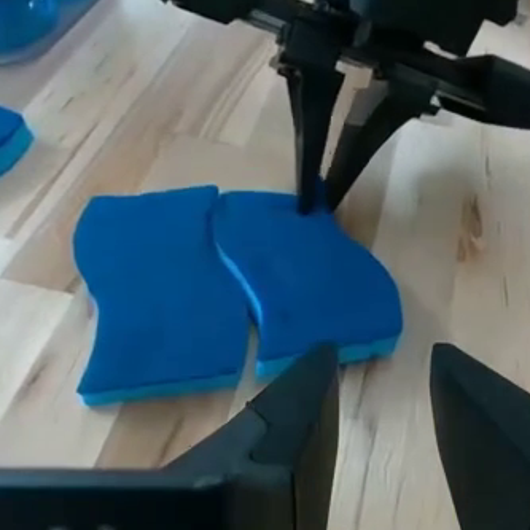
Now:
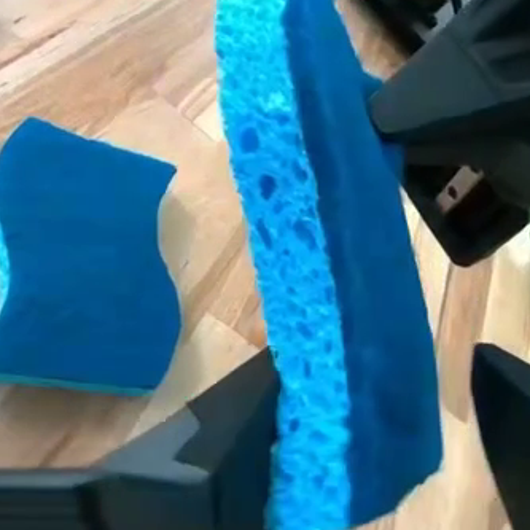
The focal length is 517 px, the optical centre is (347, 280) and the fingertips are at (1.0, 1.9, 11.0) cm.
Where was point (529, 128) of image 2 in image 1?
out of view
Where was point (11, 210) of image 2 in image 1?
[93, 271]
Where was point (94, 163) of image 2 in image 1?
[147, 211]
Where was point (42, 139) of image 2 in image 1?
[104, 210]
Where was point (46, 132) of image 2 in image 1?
[106, 203]
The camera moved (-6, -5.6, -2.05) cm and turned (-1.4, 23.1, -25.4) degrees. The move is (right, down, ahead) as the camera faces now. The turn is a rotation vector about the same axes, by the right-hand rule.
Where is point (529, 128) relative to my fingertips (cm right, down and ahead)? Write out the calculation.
Match in image 1: out of view, so can't triangulate
Estimated depth ≈ 16.0 cm
Right of the camera = (x - centre x) × depth / focal length = (529 - 347) × 16.0 / 517 = 5.6 cm
Down from the camera = (y - centre y) × depth / focal length = (128 - 280) × 16.0 / 517 = -4.7 cm
From the fingertips = (right, down, depth) - fingertips = (5.6, -4.7, 16.0) - (1.0, 1.9, 11.0) = (4.6, -6.6, 5.0) cm
Between the fingers? no
